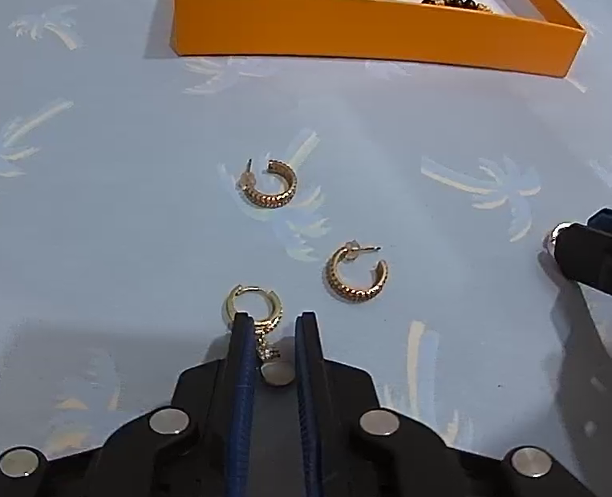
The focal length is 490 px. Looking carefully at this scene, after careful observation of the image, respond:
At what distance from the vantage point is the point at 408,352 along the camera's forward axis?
5.40 inches

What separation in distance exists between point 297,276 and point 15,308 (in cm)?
8.5

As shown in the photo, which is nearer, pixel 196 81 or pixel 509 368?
pixel 509 368

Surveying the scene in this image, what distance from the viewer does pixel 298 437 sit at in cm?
12.0

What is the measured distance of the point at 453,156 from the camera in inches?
7.30

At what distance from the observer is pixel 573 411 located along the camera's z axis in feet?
0.424

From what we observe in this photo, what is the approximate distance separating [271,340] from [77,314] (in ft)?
0.183

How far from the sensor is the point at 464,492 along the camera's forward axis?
0.065 meters

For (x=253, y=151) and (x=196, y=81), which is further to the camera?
(x=196, y=81)

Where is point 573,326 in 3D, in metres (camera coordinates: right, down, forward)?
(0.090, 0.028, 0.147)

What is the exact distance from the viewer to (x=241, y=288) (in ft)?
0.465

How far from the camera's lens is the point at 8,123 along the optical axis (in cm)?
16.8

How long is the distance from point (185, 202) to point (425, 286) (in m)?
0.081

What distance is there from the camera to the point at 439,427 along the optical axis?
12.5cm

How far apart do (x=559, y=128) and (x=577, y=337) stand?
0.364ft

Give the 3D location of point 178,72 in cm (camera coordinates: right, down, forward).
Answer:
(-5.5, -7.5, 19.7)

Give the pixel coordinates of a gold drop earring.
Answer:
(252,301)

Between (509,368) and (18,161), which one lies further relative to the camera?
(18,161)
